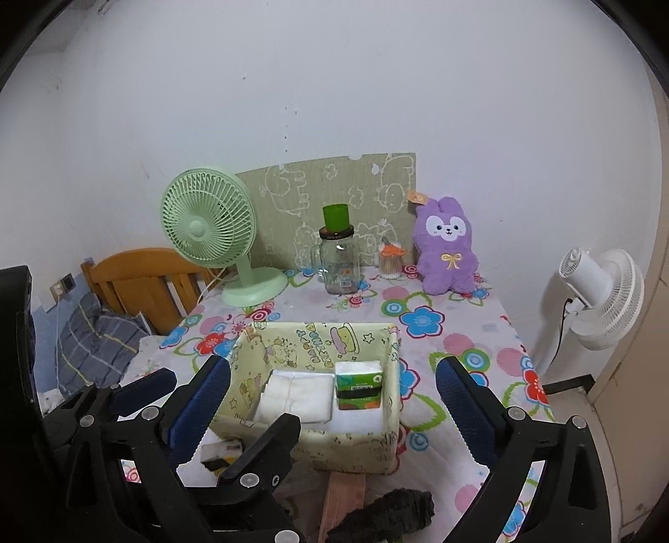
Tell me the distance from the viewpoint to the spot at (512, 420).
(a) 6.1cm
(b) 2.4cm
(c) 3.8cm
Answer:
(a)
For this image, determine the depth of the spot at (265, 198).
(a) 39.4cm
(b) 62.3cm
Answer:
(b)
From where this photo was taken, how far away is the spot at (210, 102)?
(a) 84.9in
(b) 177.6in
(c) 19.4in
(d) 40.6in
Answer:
(c)
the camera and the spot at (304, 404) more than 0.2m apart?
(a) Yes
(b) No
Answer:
(a)
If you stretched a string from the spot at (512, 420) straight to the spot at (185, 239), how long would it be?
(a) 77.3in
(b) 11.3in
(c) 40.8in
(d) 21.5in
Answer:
(d)
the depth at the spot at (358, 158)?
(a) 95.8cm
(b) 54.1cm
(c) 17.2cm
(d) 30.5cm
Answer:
(b)
